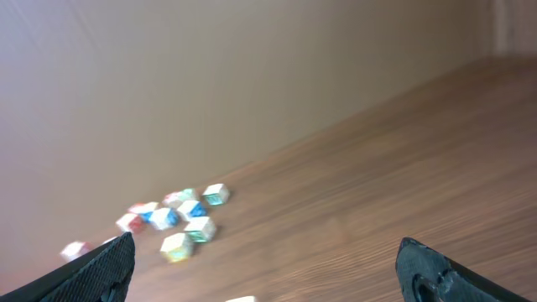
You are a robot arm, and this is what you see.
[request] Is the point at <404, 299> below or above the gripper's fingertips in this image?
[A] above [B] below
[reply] B
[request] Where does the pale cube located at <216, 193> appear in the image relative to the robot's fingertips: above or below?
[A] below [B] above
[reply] B
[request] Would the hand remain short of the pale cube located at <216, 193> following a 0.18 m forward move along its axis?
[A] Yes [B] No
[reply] A
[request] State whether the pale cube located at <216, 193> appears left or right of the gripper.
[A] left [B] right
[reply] A
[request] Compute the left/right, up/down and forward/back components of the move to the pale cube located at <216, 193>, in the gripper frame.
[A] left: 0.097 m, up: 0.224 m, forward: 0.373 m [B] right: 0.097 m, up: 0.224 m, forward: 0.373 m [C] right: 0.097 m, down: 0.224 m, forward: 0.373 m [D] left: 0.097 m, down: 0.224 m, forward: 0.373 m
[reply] D
